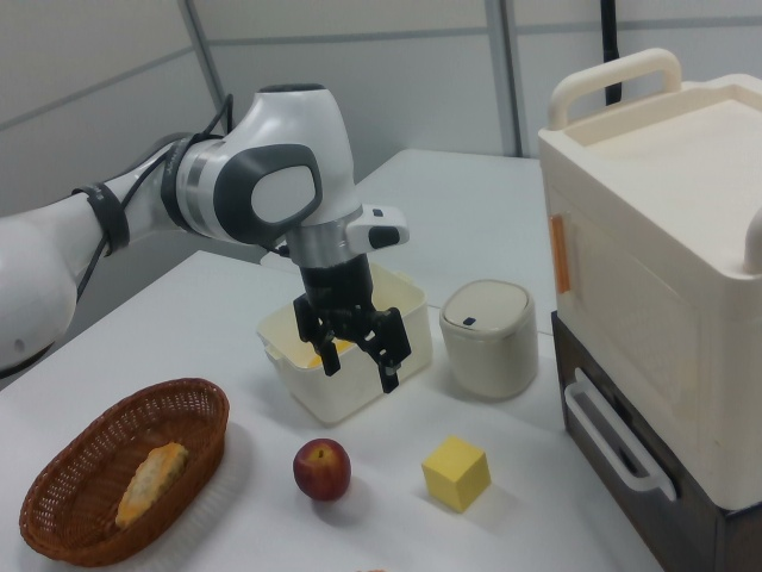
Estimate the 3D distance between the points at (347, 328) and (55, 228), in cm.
31.9
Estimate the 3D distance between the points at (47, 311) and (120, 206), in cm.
17.9
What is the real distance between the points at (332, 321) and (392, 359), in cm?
8.3
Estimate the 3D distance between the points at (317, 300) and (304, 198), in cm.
14.2
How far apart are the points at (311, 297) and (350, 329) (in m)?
0.056
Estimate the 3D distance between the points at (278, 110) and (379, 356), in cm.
28.6
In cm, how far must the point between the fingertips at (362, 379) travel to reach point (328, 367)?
4.7
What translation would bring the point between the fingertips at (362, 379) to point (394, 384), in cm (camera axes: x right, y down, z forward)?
3.7, 0.0, -4.4
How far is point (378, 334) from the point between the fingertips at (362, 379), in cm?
7.2
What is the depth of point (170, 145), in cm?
71.2
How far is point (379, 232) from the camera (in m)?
0.744
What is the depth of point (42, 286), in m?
0.522
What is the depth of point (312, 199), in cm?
68.0
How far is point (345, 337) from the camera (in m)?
0.818
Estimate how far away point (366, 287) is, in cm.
77.9
